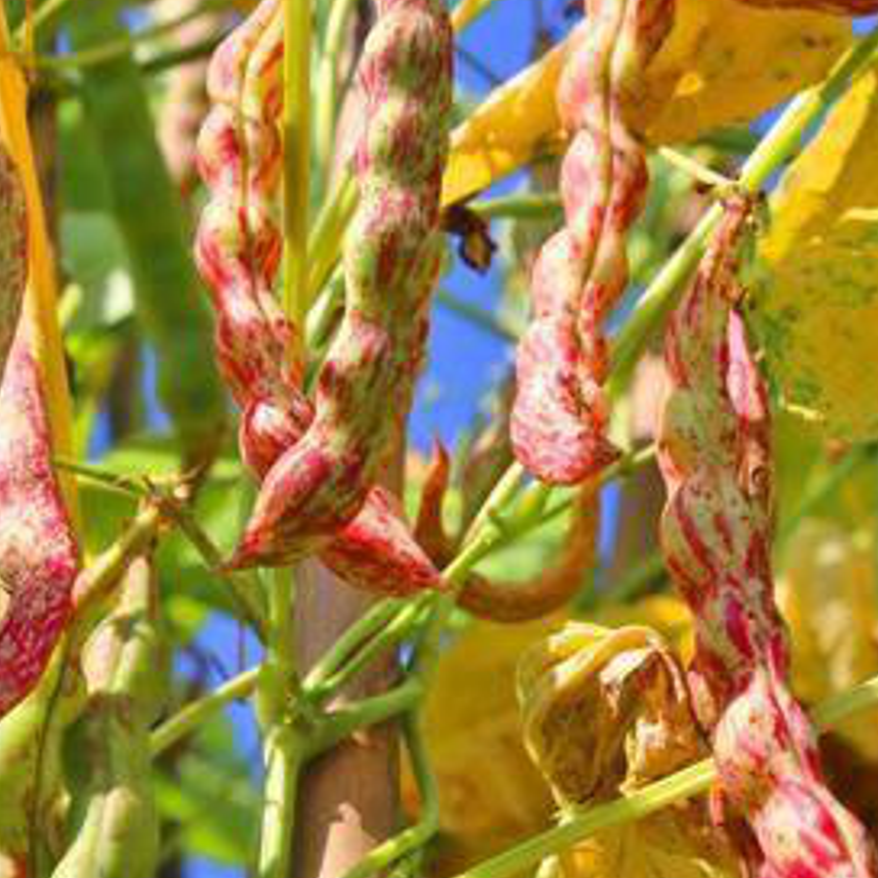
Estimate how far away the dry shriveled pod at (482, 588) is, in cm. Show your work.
Endpoints: (414, 524), (592, 562)
Physical span ≈ 4.9 cm
Span in the image = √((592 − 414)² + (562 − 524)²) = 182 px
Focal length ≈ 2930 px
Depth = focal length × physical span / span in the image = 2930 × 4.9 / 182 = 78.9 cm
